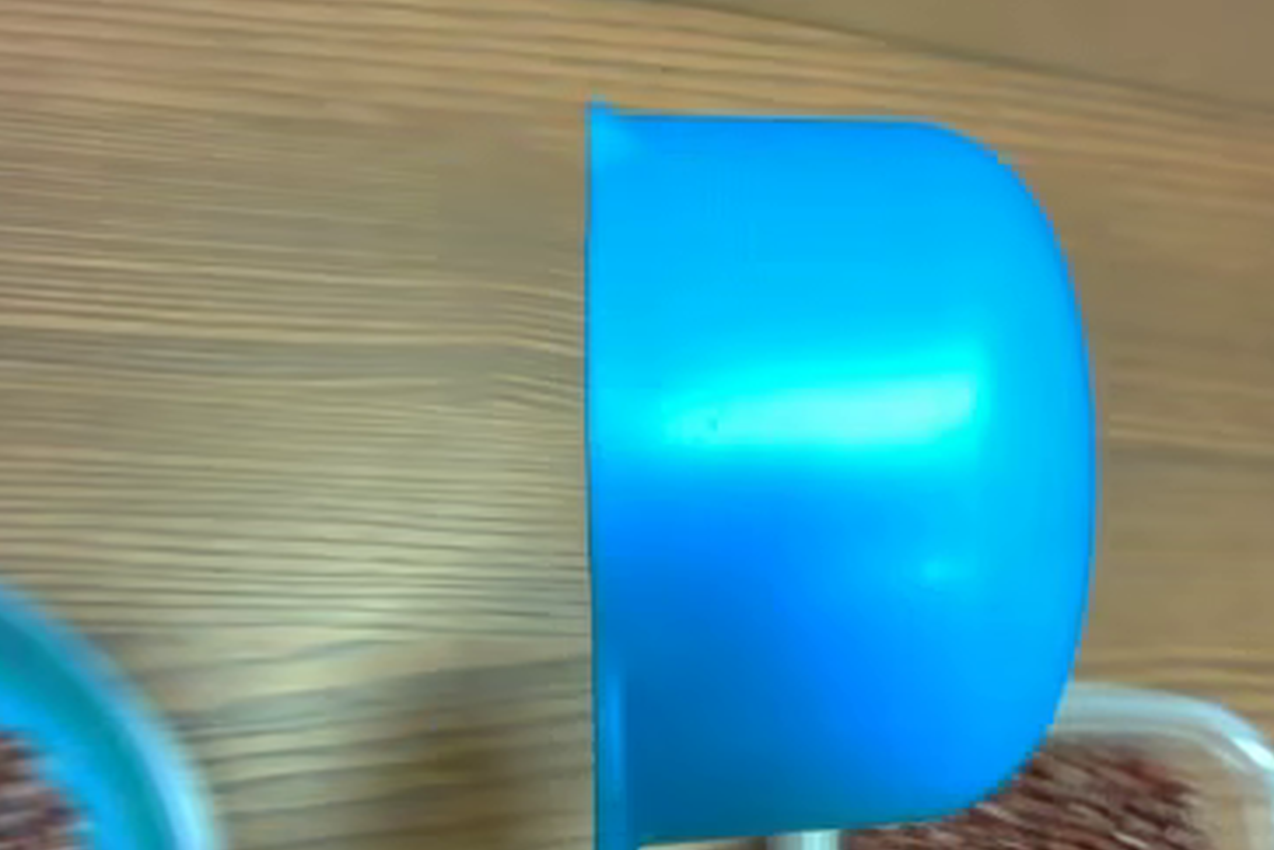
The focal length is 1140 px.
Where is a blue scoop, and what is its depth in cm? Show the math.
Location: (838, 372)
Edge pixels: (593, 601), (1083, 601)
Span in pixels = 1083 − 593 = 490 px
Physical span ≈ 4.1 cm
Distance = focal length × physical span / span in pixels = 1140 × 4.1 / 490 = 9.5 cm
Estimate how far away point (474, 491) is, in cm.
36.3
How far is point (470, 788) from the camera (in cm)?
33.9
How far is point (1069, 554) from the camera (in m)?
0.09
